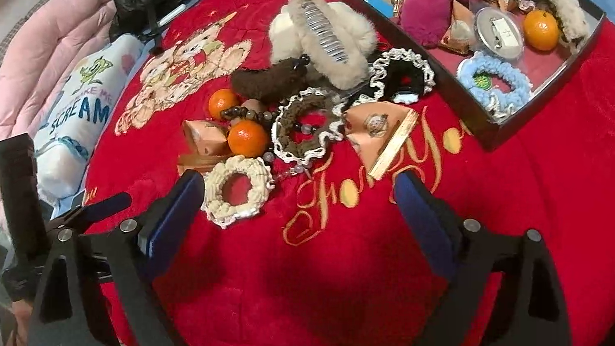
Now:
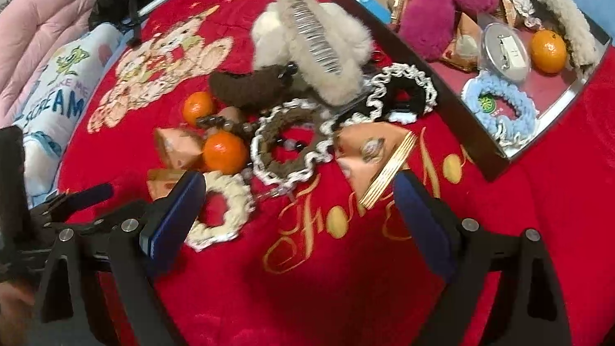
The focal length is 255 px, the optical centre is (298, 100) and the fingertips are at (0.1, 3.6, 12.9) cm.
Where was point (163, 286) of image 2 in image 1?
[183, 267]
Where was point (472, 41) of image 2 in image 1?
[465, 25]
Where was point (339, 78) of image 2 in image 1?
[346, 66]
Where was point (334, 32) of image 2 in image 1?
[340, 27]
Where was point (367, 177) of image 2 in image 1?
[374, 150]
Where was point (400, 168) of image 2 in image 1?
[404, 142]
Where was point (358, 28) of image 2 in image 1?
[361, 22]
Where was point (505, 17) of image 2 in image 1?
[497, 1]
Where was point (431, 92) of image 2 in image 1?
[429, 73]
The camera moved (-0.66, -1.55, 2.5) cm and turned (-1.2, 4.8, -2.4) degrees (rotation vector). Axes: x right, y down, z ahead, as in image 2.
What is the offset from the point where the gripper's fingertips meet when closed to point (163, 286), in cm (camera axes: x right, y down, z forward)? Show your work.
In image 1: (183, 267)
Lens distortion: too large to triangulate
Depth: about 15.6 cm
Right of the camera: about -12.0 cm
Down from the camera: about 16.4 cm
From the fingertips = (right, down, depth) - fingertips = (-12.0, 16.4, 15.6) - (0.1, 3.6, 12.9) = (-12.1, 12.8, 2.7) cm
Between the fingers? no
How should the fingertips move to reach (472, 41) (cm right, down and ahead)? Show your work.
In image 1: (465, 25)
Lens distortion: noticeable, but triangulation still works here
Without the rotation = (465, 25) rotated by (1.2, -4.8, 2.4) degrees = (440, 29)
Parallax in x = 440 - 472 = -32 px
Pixels from centre = 440 - 298 = 142 px
Depth = (focal length * move right - pixels from centre * move ahead) / parallax = (255 * (-0.66) - 142 * 2.5) / (-32) = (-168.3 - 355) / (-32) = -523.3 / (-32) = 16.4 cm
Right of the camera: about 13.9 cm
Down from the camera: about -4.7 cm
From the fingertips = (right, down, depth) - fingertips = (13.9, -4.7, 16.4) - (0.1, 3.6, 12.9) = (13.8, -8.3, 3.5) cm
Between the fingers? no
